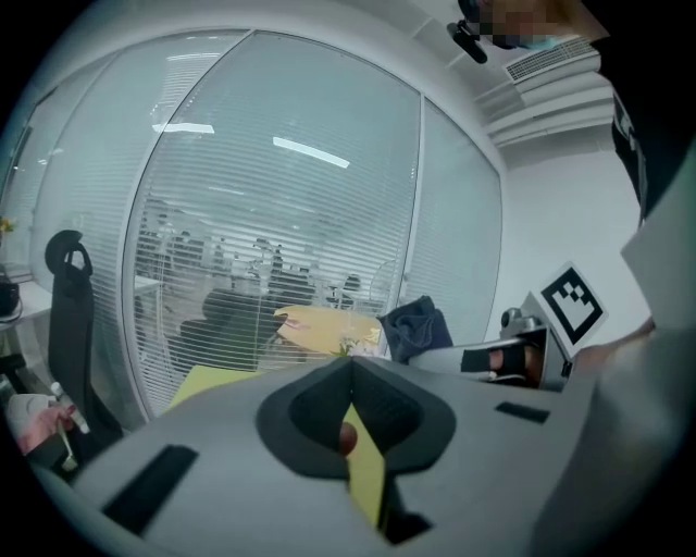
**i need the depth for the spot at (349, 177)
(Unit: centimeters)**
about 55.4 centimeters

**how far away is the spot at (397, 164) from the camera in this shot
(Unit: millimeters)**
about 624 millimeters

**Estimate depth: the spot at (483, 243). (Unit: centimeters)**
about 93.4 centimeters

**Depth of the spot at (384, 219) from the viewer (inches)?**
about 24.6 inches

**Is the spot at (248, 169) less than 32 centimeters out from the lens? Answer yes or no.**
no

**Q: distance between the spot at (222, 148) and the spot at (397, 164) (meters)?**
about 0.680 meters

